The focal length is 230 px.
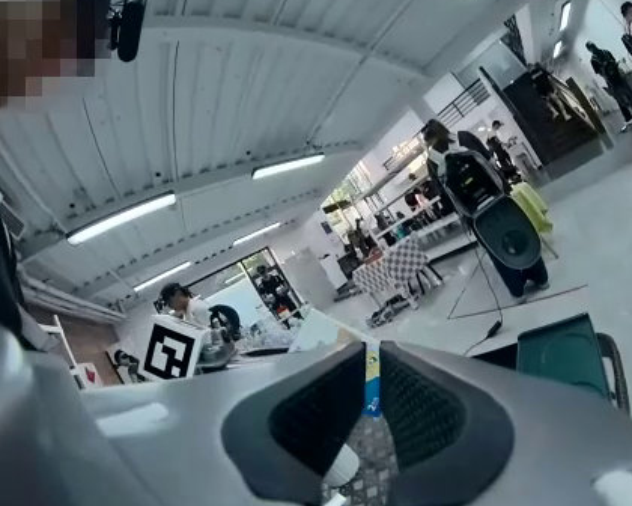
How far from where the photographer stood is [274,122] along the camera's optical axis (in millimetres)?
2611

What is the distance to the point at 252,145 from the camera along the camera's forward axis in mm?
2818

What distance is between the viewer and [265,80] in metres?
1.91

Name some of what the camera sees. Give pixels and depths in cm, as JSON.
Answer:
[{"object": "green box", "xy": [563, 351], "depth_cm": 20.9}]

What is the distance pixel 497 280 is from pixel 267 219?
431.4 centimetres

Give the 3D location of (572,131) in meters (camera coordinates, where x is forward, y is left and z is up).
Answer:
(2.295, -4.975, 2.386)

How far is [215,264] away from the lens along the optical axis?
5.42m

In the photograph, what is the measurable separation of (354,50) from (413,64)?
1400mm

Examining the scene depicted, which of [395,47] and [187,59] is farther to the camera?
[395,47]

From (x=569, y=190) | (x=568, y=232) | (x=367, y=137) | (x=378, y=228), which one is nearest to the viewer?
(x=568, y=232)

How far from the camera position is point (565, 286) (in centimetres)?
96.1

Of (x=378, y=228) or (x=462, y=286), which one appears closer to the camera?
(x=462, y=286)

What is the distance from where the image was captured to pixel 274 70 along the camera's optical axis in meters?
1.83

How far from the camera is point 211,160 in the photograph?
2678 millimetres

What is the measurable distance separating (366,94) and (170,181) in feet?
9.29

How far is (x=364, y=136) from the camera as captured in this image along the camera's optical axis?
395.7 cm

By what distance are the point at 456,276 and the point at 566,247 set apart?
139.3cm

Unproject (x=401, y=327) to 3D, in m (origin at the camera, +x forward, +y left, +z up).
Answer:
(2.413, -0.933, -0.870)
